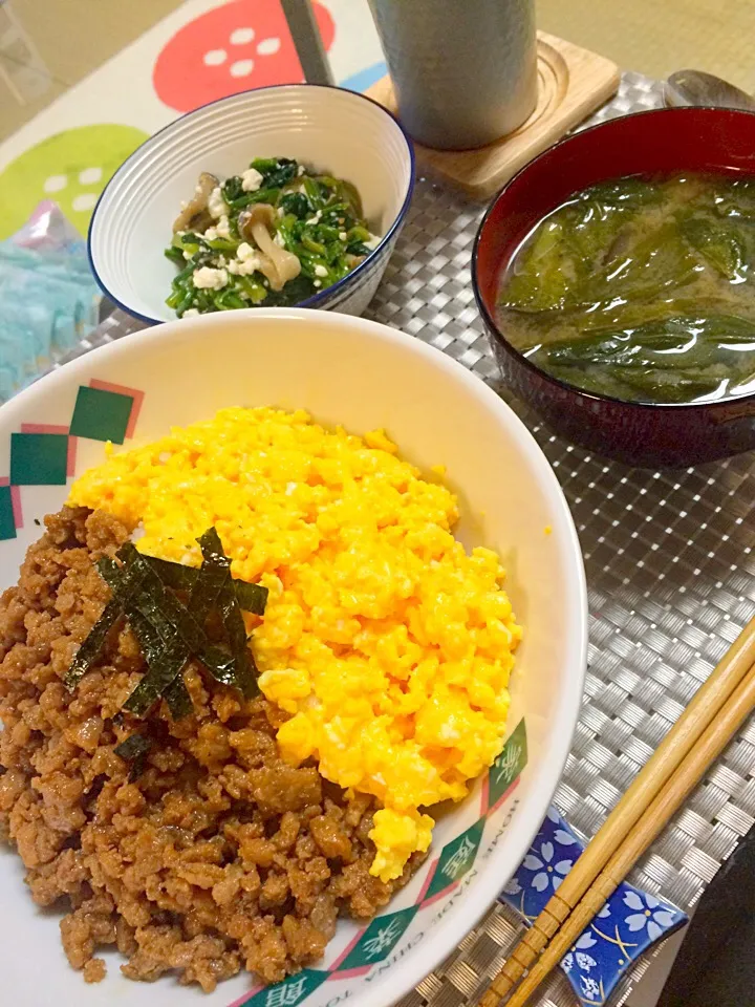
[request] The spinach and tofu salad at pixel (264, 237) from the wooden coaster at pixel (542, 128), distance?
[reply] 4.6 inches
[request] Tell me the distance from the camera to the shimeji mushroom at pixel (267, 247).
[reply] 17.0 inches
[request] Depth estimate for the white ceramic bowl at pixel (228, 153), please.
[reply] 18.1 inches
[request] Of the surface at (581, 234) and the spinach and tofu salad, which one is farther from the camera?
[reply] The spinach and tofu salad
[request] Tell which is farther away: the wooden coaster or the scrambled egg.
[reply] The wooden coaster
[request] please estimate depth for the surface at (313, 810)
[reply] 12.3 inches
